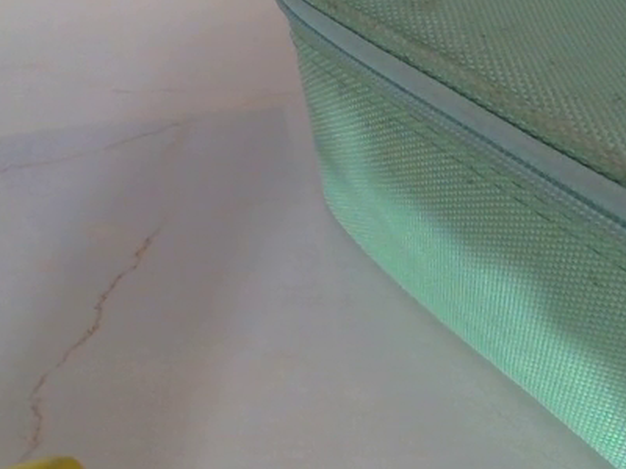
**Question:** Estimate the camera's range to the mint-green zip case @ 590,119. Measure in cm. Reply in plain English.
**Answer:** The camera sees the mint-green zip case @ 590,119 at a depth of 10.9 centimetres.

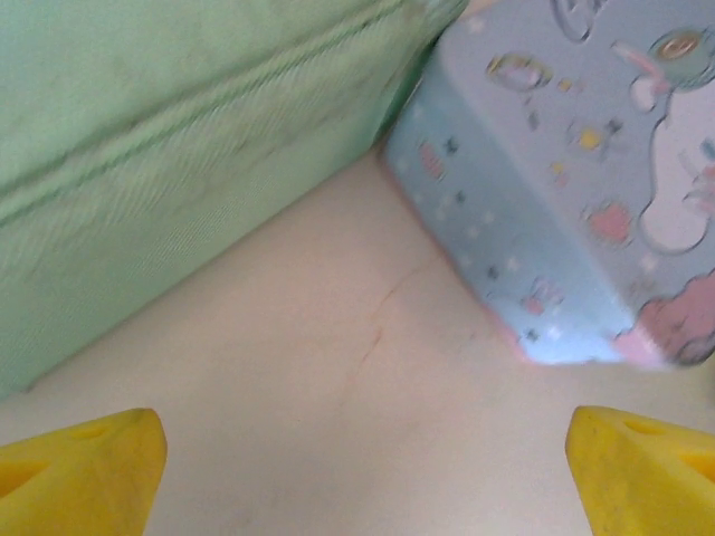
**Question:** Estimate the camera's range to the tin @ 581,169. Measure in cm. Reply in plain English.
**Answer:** The camera sees the tin @ 581,169 at a depth of 14.1 centimetres.

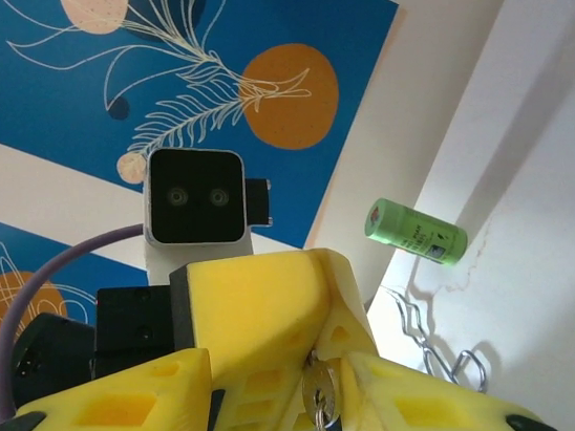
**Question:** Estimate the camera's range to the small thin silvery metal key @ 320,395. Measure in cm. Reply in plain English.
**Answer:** The camera sees the small thin silvery metal key @ 320,395 at a depth of 9.5 centimetres.

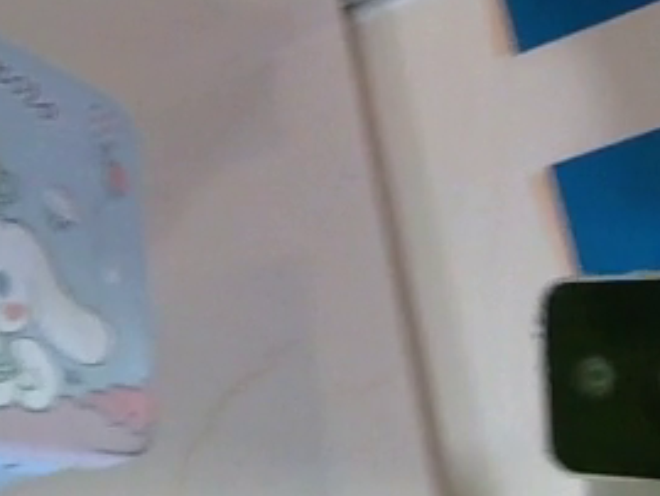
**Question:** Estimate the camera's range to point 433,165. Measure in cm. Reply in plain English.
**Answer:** The camera sees point 433,165 at a depth of 86.5 centimetres.

